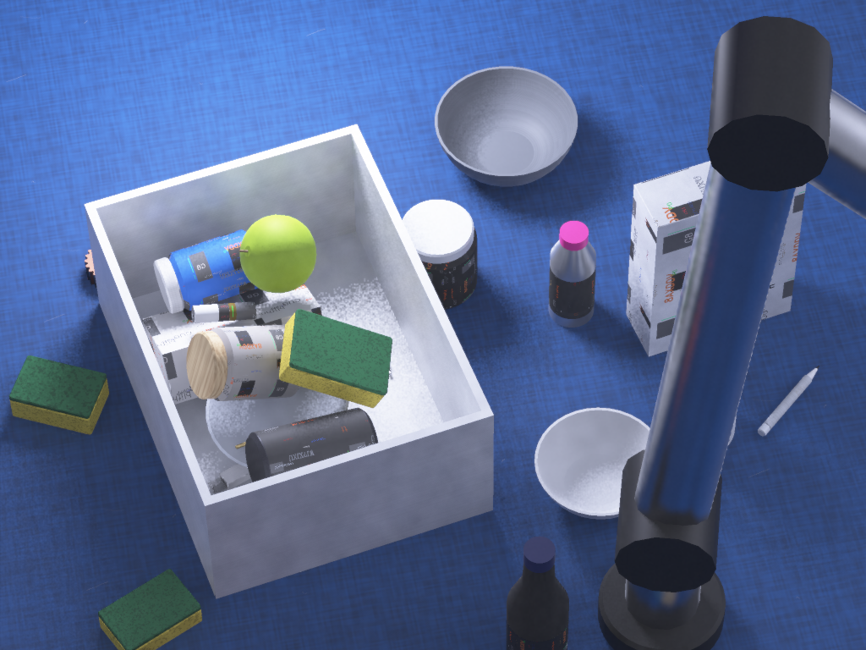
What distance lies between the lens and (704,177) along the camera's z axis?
3395 millimetres

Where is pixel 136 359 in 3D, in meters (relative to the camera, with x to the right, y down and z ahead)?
(-0.303, 0.035, 3.410)

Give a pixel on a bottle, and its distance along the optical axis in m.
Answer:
[572,277], 3.489 m

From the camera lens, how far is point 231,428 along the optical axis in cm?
342.7

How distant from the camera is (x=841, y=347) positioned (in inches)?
139.39

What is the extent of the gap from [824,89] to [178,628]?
0.994 m

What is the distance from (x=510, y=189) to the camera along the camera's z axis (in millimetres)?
3674

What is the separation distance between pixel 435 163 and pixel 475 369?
285 millimetres

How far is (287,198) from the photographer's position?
11.644ft

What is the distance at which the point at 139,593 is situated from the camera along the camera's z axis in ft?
10.937

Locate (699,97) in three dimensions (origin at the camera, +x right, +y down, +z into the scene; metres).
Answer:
(0.300, -0.256, 3.749)

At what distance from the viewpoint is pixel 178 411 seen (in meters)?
3.496

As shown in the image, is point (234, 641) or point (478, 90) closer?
point (234, 641)

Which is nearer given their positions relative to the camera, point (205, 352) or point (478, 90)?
point (205, 352)

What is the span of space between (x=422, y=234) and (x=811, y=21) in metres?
0.592

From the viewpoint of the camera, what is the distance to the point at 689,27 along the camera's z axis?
12.506ft

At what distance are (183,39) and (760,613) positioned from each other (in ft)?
3.236
